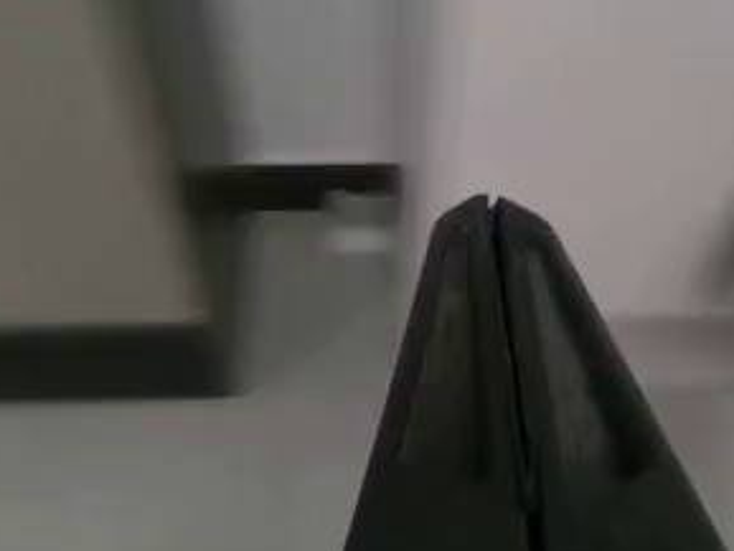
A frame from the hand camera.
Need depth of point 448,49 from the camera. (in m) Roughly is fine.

0.56m

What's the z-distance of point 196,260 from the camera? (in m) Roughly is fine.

0.74m

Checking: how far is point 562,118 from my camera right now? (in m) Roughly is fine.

0.60m

